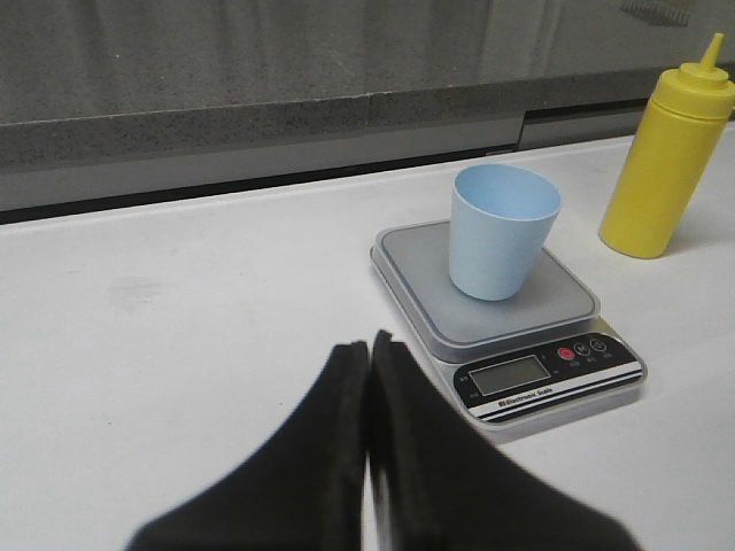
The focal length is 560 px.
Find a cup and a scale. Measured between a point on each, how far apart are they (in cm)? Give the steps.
Cup: at (507, 206), depth ≈ 43.0 cm
Scale: at (532, 356), depth ≈ 40.2 cm
Difference in the image plane ≈ 11.0 cm
Depth difference = 43.0 − 40.2 = 2.8 cm
Distance = √(difference in the image plane² + depth difference²) = √(11.0² + 2.8²) = 11.4 cm
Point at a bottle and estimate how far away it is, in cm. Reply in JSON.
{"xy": [687, 111], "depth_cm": 43.8}
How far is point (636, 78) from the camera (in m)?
0.712
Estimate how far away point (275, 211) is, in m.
0.567
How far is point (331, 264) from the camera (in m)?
0.504
